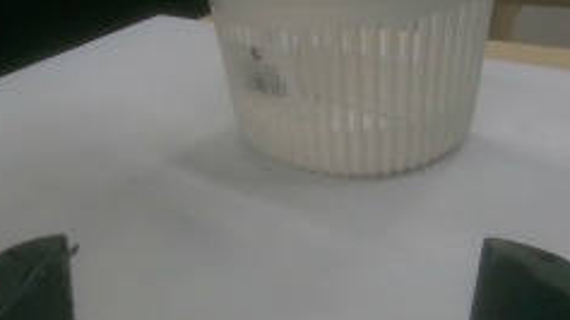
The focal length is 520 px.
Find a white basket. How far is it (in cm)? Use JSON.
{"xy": [352, 22], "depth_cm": 23.8}
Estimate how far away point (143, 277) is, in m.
0.25
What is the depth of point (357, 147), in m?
0.28
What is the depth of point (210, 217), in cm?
28.3
